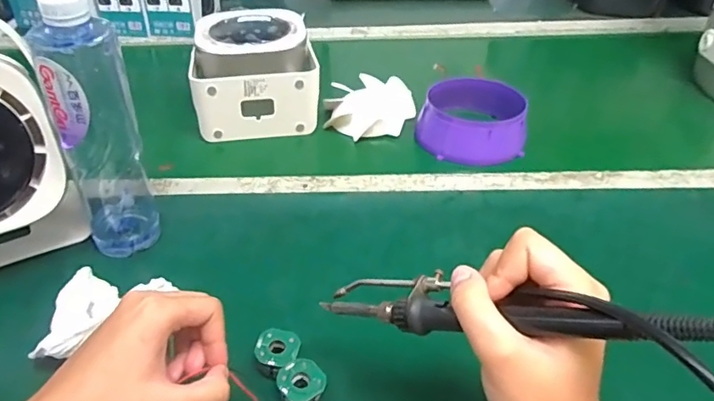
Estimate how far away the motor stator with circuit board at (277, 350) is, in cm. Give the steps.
Endpoints: (274, 328), (274, 378)
True span ≈ 3.6 cm
Span in pixels = 378 - 328 = 50 px
Focal length ≈ 520 px
Depth = focal length · true span / span in pixels = 520 · 3.6 / 50 = 37.4 cm
